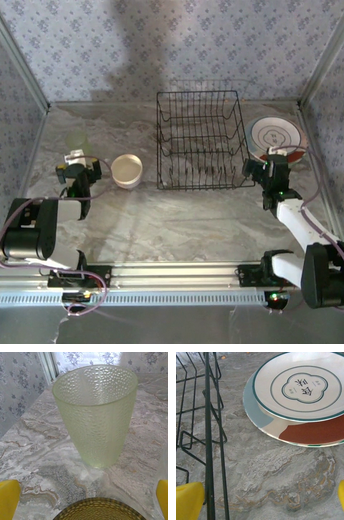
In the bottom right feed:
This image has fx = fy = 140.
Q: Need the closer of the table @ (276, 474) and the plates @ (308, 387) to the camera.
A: table
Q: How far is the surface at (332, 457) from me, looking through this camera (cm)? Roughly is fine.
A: 21
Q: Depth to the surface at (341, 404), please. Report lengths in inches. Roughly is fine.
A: 8
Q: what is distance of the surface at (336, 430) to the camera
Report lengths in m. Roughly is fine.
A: 0.20
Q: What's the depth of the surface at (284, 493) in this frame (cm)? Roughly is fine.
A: 19
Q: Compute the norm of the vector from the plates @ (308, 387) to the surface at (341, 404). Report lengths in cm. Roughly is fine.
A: 7
